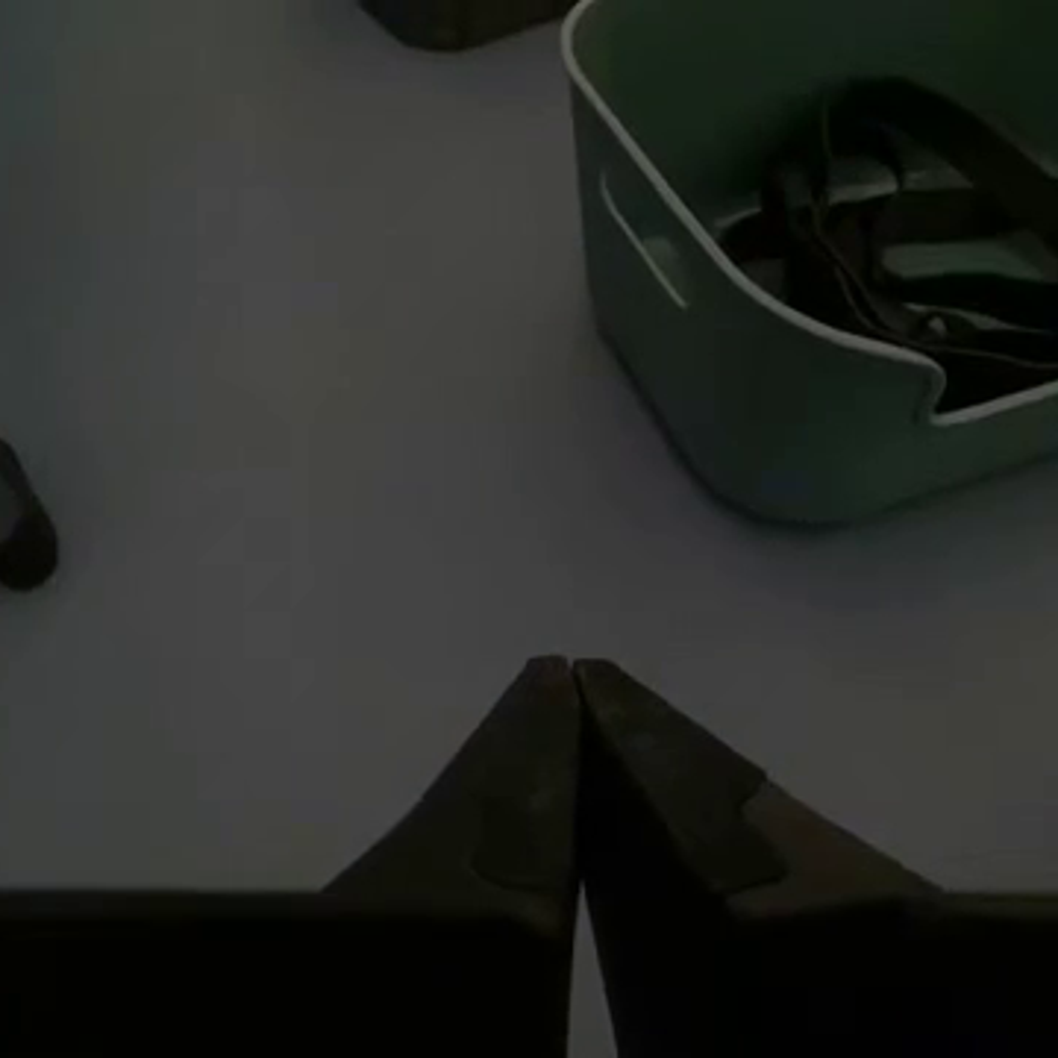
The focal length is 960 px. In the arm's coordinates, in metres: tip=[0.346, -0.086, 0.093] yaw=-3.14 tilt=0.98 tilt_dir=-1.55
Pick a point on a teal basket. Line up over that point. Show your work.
Teal basket: at (950, 265)
Spot straight below the gripper: (552, 920)
Error right in the picture ≈ 0.133 m
Error up in the picture ≈ 0.196 m
Picture right, in the arm's axes = (cos(yaw), sin(yaw)) = (cos(-3.14), sin(-3.14)) = (-1.000, -0.002)
Picture up, in the arm's axes = (-sin(yaw), cos(yaw)) = (0.002, -1.000)
Move = error right * picture right + error up * picture up = 0.133 * (-1.000, -0.002) + 0.196 * (0.002, -1.000) = (-0.133, -0.196) m
Goal = tip + move = (0.346, -0.086) + (-0.133, -0.196) = (0.213, -0.282) m
Length of the move = sqrt((-0.133)^2 + (-0.196)^2) = 0.237 m
Lined up before the move (within 0.02 m)? 0.237 >= 0.02, so no
